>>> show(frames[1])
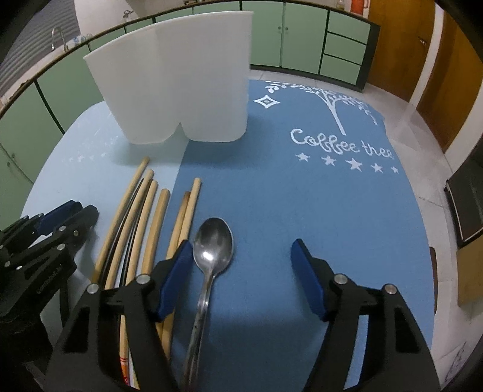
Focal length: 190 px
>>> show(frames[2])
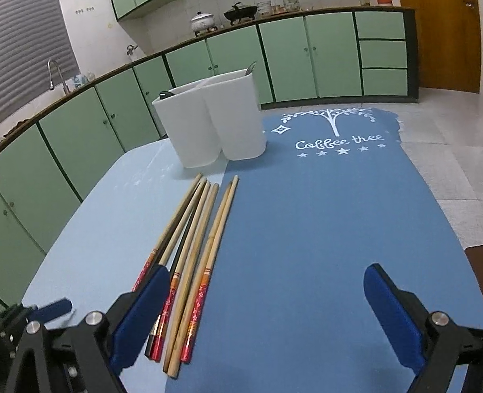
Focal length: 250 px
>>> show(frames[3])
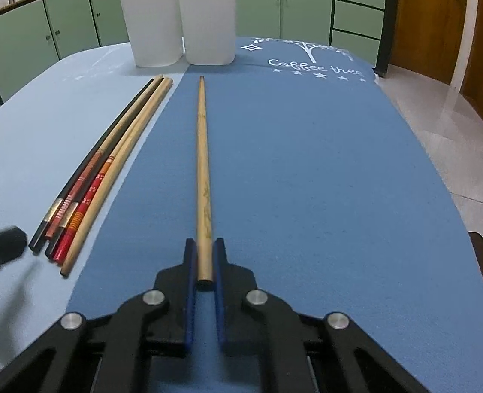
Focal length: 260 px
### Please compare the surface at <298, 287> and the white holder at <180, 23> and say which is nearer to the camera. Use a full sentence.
Of the surface at <298, 287> and the white holder at <180, 23>, the shallower in depth is the surface at <298, 287>.

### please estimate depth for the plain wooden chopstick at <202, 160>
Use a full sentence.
The plain wooden chopstick at <202, 160> is at a depth of 17 centimetres.

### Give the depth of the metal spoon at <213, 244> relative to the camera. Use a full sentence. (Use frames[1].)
Along the camera's viewing axis, the metal spoon at <213, 244> is 11 centimetres out.

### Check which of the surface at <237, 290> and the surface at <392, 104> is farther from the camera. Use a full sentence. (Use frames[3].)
Of the surface at <237, 290> and the surface at <392, 104>, the one farther from the camera is the surface at <392, 104>.

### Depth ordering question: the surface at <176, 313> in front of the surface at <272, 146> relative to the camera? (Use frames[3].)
yes

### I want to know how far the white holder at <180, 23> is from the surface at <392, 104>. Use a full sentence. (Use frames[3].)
The surface at <392, 104> lies at a distance from the white holder at <180, 23> of about 28 centimetres.

